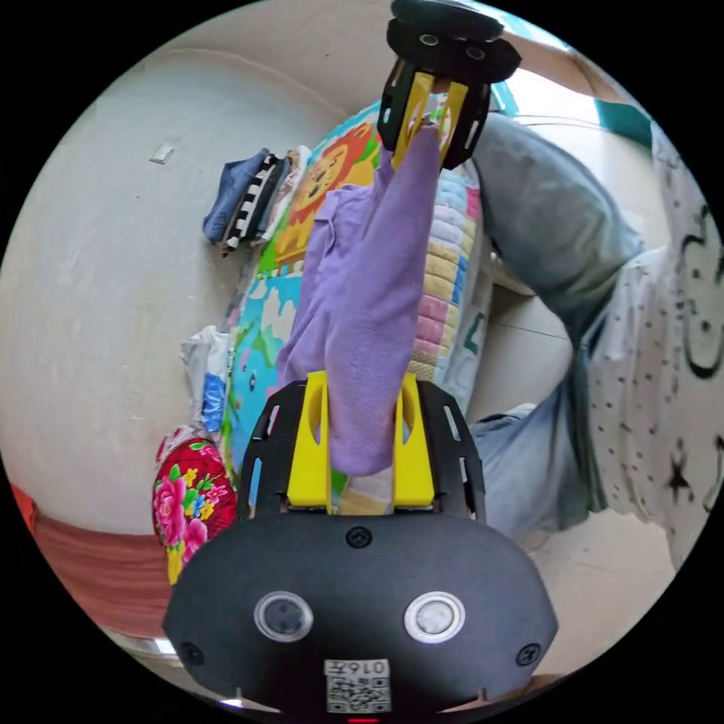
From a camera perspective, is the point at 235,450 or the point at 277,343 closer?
the point at 277,343

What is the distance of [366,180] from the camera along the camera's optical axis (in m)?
0.363

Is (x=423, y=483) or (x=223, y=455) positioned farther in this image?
(x=223, y=455)

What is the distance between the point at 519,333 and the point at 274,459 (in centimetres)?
99.4

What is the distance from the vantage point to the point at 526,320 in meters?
0.748

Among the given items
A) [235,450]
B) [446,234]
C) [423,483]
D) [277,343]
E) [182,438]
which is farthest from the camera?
[182,438]

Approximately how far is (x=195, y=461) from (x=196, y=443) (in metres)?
0.142

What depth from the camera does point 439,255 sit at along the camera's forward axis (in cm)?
29.4

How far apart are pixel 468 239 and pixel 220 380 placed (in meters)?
0.922

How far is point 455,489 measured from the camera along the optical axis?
61 mm

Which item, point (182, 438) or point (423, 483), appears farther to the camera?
point (182, 438)

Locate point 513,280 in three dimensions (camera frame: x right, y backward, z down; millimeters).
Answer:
(565, -661, -332)

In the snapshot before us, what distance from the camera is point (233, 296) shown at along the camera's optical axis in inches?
40.63

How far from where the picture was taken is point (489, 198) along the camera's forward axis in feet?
0.969

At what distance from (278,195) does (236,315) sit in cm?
58.7

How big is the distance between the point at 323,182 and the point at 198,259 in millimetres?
823

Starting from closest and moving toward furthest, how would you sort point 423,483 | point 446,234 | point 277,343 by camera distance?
point 423,483 → point 446,234 → point 277,343

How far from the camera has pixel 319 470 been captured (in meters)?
0.068

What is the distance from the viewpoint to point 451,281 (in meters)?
0.304

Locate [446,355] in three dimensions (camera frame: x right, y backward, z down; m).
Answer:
(0.123, -0.314, -0.018)

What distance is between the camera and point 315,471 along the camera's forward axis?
6.8 centimetres

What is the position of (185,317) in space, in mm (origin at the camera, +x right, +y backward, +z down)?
(-953, -861, -261)

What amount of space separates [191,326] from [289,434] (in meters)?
1.244
